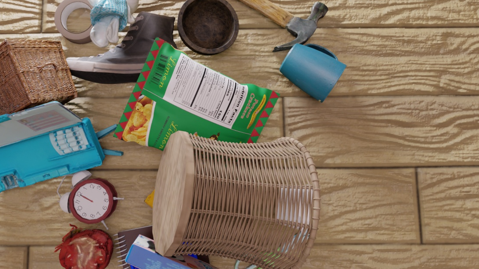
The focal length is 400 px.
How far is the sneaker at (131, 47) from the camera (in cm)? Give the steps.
Opposite edges: (78, 77), (174, 17)
Actual size parallel to the image plane ~ 22.1 cm
Size in pixels = sqrt((174 - 78)**2 + (77 - 17)**2) = 113 px
Depth = focal length * actual size / size in pixels = 400 * 22.1 / 113 = 78.2 cm
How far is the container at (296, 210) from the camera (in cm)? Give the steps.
Opposite edges: (297, 187), (297, 228)
Actual size parallel to the image plane ~ 7.3 cm
Size in pixels = 228 - 187 = 41 px
Depth = focal length * actual size / size in pixels = 400 * 7.3 / 41 = 71.2 cm
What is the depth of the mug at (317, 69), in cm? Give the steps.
Opposite edges: (288, 52), (335, 83)
Actual size parallel to the image plane ~ 11.1 cm
Size in pixels = sqrt((335 - 288)**2 + (83 - 52)**2) = 56 px
Depth = focal length * actual size / size in pixels = 400 * 11.1 / 56 = 79.3 cm
